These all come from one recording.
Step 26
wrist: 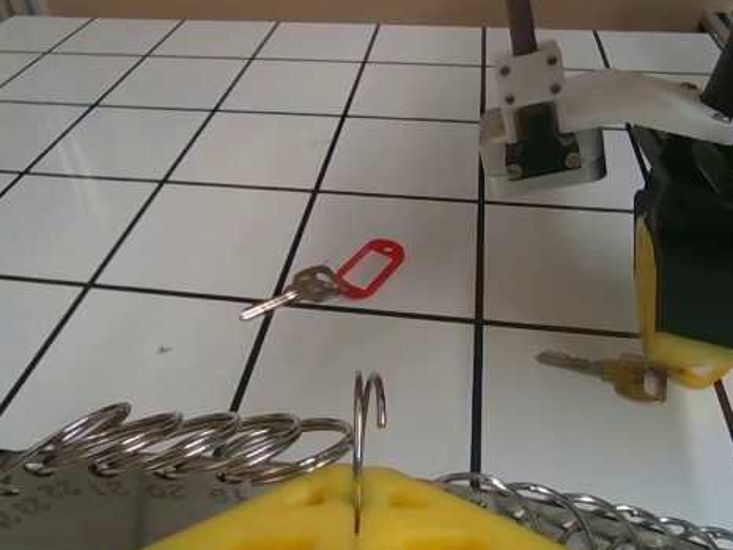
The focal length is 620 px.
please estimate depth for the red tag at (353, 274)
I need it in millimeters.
approx. 322 mm
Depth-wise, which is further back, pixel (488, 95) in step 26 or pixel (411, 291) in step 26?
pixel (488, 95) in step 26
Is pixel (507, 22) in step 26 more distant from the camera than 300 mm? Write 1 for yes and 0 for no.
1
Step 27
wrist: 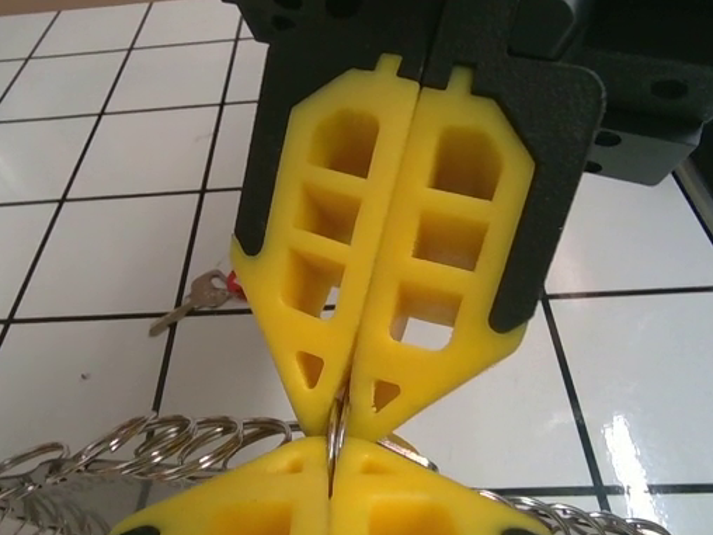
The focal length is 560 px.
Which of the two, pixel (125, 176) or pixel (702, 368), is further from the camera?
pixel (125, 176)
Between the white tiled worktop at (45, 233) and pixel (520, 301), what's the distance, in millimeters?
approx. 352 mm
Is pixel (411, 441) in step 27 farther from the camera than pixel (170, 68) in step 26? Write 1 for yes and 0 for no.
0
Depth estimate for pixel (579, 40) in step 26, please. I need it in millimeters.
approx. 562 mm
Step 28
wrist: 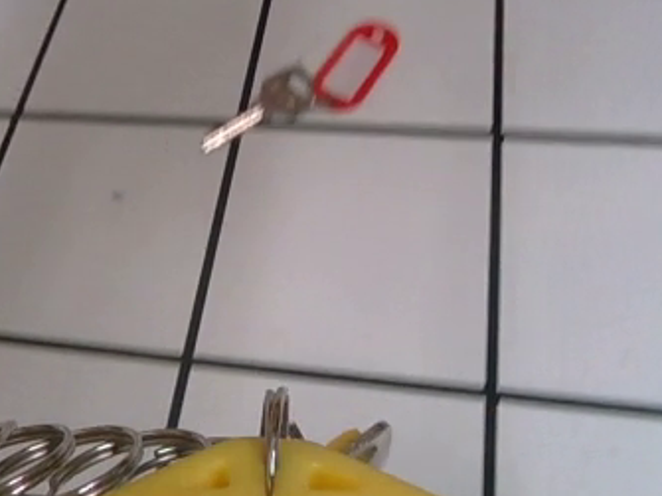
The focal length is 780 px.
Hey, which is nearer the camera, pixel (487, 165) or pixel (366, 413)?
pixel (366, 413)
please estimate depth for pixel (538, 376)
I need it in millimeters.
approx. 255 mm
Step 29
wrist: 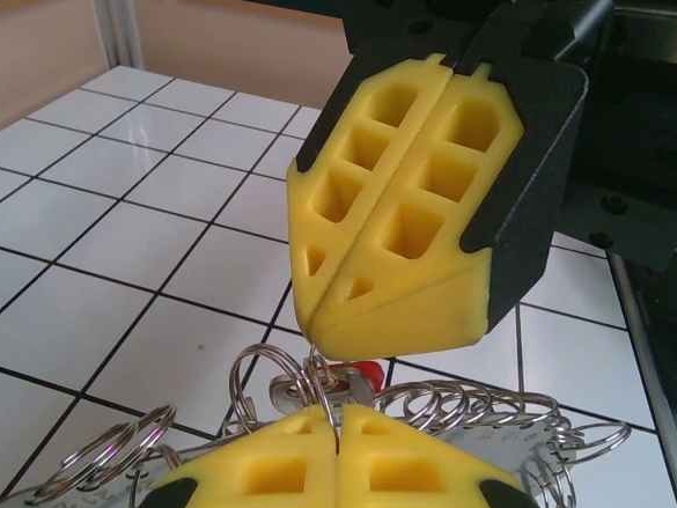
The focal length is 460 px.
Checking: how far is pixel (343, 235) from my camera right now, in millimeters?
approx. 95 mm
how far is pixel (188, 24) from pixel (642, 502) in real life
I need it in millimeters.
approx. 780 mm
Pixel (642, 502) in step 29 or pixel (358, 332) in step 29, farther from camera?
pixel (642, 502) in step 29
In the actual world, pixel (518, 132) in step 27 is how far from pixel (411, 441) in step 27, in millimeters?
approx. 197 mm
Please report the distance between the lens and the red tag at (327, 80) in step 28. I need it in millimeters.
approx. 318 mm
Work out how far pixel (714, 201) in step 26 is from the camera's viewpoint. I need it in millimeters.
approx. 185 mm
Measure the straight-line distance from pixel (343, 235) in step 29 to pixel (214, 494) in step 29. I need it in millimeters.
approx. 53 mm
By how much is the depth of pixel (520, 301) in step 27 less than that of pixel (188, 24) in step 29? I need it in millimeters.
611 mm
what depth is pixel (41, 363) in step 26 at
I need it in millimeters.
approx. 281 mm
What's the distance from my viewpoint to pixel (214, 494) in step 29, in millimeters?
approx. 61 mm
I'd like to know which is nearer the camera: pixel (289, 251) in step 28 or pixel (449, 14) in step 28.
pixel (289, 251) in step 28
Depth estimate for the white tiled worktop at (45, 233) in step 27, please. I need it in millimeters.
approx. 352 mm
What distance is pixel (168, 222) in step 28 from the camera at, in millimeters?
approx. 293 mm
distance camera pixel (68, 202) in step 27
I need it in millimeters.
approx. 369 mm
